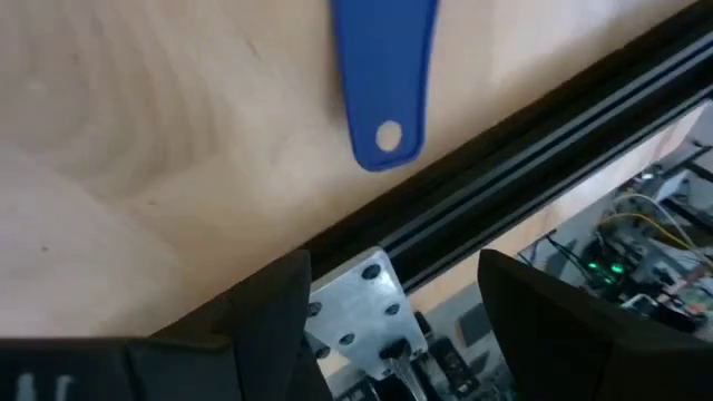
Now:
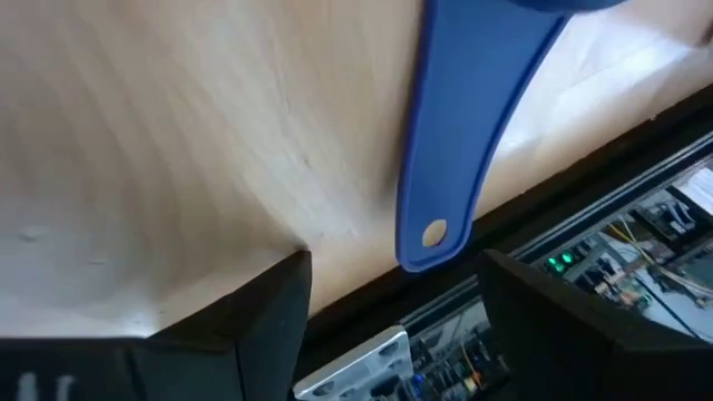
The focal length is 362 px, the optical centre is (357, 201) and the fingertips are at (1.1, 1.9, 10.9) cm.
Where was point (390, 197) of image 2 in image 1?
[339, 103]
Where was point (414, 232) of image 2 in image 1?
[366, 131]
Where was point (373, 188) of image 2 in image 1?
[323, 91]
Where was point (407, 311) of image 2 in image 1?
[386, 232]
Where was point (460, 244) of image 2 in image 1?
[419, 148]
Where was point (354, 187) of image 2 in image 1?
[304, 85]
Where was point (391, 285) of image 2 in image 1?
[372, 209]
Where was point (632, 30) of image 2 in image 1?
out of view
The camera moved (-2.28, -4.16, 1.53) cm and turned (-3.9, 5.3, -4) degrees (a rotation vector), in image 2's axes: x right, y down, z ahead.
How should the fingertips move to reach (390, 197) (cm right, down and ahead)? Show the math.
In image 1: (339, 103)
Lens distortion: small
With the camera's turn undone = (339, 103) rotated by (3.9, -5.3, 4) degrees = (312, 73)
Disparity in y = 73 − 197 = -124 px
Pixels from centre = 73 − 201 = -128 px
Depth = (focal length × move down − pixels from centre × move ahead) / disparity = (362 × (-4.16) − (-128) × 1.53) / (-124) = (-1505.92 − (-195.84)) / (-124) = -1310.08 / (-124) = 10.6 cm
Right of the camera = (x − centre x) × depth / focal length = (390 − 357) × 10.6 / 362 = 1.0 cm
Down from the camera = (y − centre y) × depth / focal length = (197 − 201) × 10.6 / 362 = -0.1 cm
Offset = (right, down, depth) − fingertips = (1.0, -0.1, 10.6) − (1.1, 1.9, 10.9) = (-0.1, -2.0, -0.3) cm
Between the fingers? no
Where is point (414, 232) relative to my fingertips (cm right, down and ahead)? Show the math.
In image 1: (366, 131)
Lens distortion: small
With the camera's turn undone = (366, 131) rotated by (3.9, -5.3, 4) degrees = (338, 105)
Disparity in y = 105 − 232 = -127 px
Pixels from centre = 105 − 201 = -96 px
Depth = (focal length × move down − pixels from centre × move ahead) / disparity = (362 × (-4.16) − (-96) × 1.53) / (-127) = (-1505.92 − (-146.88)) / (-127) = -1359.04 / (-127) = 10.7 cm
Right of the camera = (x − centre x) × depth / focal length = (414 − 357) × 10.7 / 362 = 1.7 cm
Down from the camera = (y − centre y) × depth / focal length = (232 − 201) × 10.7 / 362 = 0.9 cm
Offset = (right, down, depth) − fingertips = (1.7, 0.9, 10.7) − (1.1, 1.9, 10.9) = (0.6, -1.0, -0.2) cm
Between the fingers? yes
